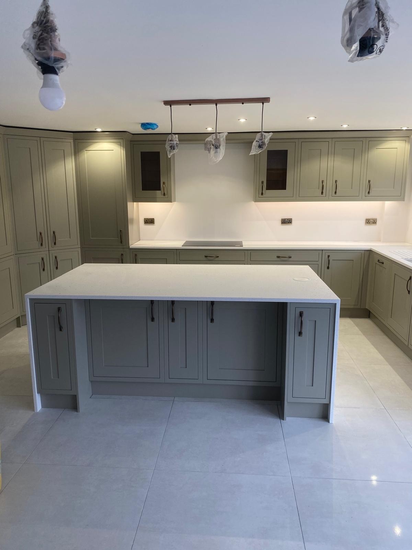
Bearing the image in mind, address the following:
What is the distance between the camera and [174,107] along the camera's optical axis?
335 centimetres

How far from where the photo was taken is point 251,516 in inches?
75.1

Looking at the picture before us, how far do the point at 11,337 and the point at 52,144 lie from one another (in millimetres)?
2206

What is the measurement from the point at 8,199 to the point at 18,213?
0.18 metres

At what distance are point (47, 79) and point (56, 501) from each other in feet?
6.28

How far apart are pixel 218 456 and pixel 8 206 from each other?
348cm

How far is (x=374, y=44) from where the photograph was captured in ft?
3.68

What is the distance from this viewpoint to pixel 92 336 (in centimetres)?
296

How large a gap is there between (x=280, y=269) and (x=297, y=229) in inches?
82.4

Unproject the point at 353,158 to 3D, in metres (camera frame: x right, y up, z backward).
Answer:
(1.77, 1.40, -4.85)

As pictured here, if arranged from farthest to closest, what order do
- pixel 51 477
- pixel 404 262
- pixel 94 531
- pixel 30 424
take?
pixel 404 262, pixel 30 424, pixel 51 477, pixel 94 531

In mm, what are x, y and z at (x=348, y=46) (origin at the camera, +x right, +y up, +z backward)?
(406, 648, -1145)

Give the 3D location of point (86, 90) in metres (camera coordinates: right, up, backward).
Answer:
(-0.83, 1.27, -2.79)

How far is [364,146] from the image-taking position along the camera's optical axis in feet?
15.8

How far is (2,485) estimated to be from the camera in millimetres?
2131

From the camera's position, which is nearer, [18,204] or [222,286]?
[222,286]

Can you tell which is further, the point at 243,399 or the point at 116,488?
the point at 243,399

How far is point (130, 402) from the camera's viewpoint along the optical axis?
2.98 meters

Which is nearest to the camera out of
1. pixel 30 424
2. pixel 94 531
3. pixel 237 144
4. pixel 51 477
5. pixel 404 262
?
pixel 94 531

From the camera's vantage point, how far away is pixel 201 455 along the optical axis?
92.8 inches

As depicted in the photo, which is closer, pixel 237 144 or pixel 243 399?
pixel 243 399

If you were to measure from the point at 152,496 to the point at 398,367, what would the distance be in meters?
2.53

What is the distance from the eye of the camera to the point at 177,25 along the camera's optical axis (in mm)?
1744
